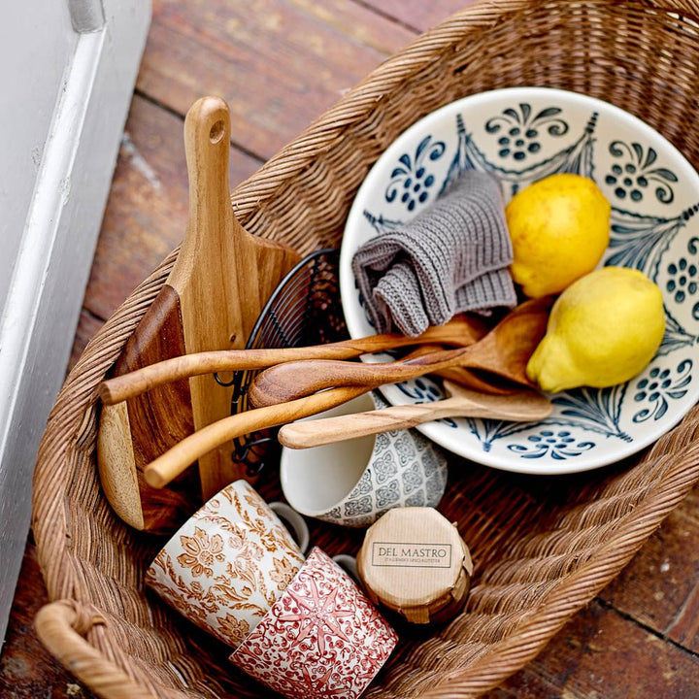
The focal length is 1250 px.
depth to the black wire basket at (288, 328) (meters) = 0.98
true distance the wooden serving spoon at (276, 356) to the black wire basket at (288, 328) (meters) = 0.11
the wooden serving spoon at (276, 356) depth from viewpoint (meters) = 0.87
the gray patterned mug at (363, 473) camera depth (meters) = 0.93
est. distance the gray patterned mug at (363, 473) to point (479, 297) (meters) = 0.16
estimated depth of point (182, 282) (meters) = 0.85
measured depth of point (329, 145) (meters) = 0.93
